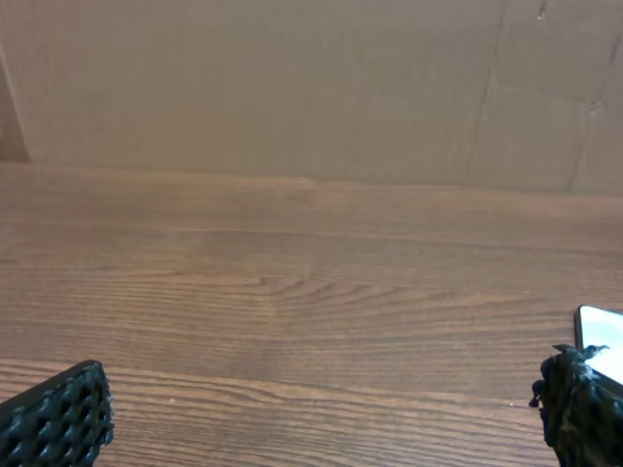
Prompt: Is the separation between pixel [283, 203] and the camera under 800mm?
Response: yep

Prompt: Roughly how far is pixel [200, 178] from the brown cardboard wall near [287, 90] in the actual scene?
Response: 180mm

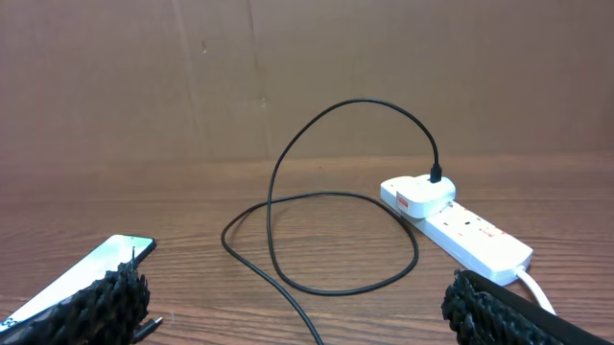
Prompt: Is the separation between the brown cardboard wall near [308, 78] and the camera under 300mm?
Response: nope

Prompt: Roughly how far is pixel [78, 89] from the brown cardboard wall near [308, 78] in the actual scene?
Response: 492mm

